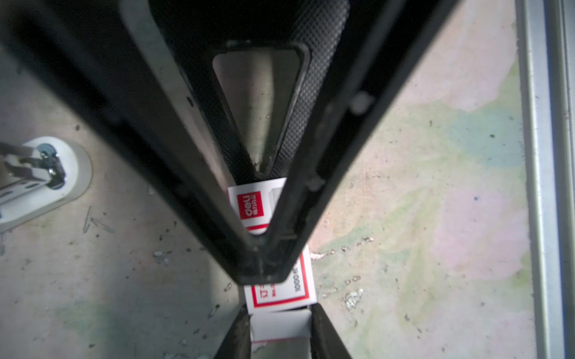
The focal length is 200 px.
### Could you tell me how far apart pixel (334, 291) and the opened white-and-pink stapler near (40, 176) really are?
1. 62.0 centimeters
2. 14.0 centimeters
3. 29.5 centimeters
2.

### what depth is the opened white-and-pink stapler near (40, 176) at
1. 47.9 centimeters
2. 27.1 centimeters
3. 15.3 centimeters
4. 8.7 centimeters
4.

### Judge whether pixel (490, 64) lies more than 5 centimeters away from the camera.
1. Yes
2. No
1.

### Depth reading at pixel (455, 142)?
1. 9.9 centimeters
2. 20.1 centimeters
1.

